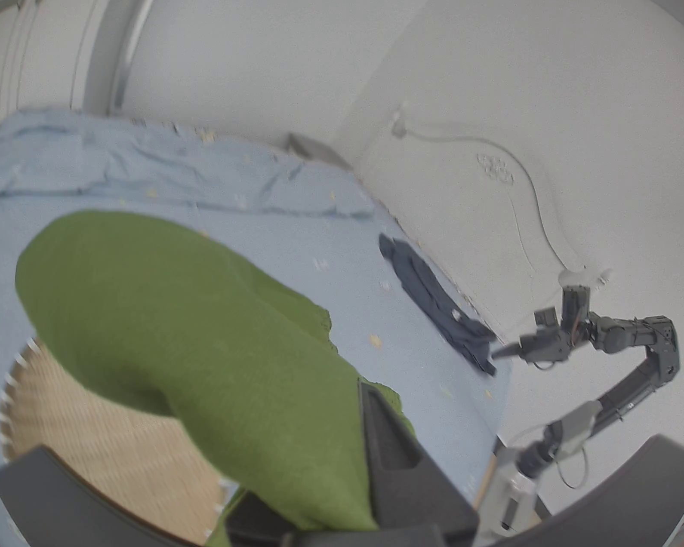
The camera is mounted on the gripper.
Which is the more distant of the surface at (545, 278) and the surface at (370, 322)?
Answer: surface at (545, 278)
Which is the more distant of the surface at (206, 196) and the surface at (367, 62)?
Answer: surface at (367, 62)
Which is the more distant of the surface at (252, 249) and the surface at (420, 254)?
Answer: surface at (420, 254)
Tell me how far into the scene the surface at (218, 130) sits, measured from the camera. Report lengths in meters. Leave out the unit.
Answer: 1.175
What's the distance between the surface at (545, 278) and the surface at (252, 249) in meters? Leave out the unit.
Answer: 1.135
